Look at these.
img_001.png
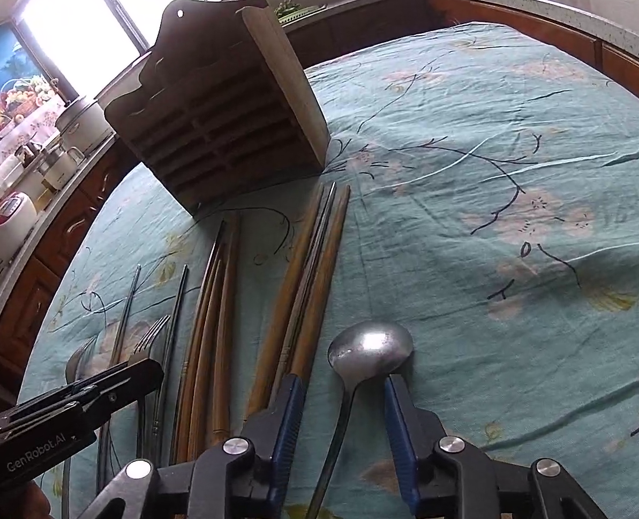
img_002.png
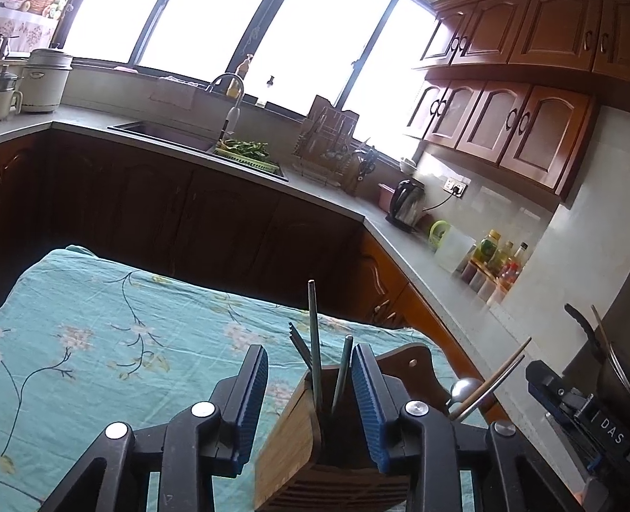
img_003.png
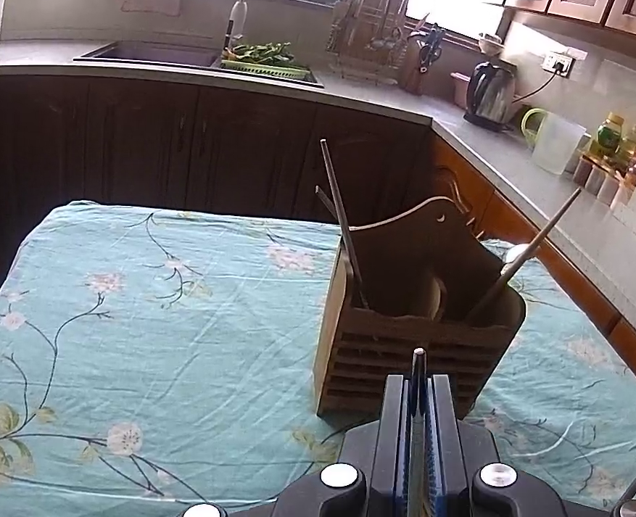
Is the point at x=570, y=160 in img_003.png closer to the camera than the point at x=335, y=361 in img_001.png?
No
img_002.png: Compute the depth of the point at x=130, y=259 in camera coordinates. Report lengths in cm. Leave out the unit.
115.5
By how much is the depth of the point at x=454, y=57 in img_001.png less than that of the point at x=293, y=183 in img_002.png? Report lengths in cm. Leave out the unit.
99.2
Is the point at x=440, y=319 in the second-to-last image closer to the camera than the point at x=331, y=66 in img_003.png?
Yes
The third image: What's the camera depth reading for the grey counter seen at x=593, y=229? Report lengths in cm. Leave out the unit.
90.5
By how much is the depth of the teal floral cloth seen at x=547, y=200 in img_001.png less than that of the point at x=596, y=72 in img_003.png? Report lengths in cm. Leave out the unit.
125.0
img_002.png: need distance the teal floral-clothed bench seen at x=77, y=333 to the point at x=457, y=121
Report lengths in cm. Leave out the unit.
178.3
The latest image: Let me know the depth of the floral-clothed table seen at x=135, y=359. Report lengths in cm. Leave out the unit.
40.6
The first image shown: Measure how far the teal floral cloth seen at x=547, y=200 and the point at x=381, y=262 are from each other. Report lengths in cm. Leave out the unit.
9.2
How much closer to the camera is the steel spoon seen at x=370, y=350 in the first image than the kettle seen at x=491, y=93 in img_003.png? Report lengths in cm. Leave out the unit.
140.3
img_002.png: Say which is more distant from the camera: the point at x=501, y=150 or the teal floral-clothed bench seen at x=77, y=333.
point at x=501, y=150
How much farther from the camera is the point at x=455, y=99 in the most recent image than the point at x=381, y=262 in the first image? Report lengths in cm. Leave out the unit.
174.1
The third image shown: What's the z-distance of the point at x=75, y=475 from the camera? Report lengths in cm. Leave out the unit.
28.9
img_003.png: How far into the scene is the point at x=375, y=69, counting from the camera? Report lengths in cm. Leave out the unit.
177.9
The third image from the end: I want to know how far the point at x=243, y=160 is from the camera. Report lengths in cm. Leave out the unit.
23.3
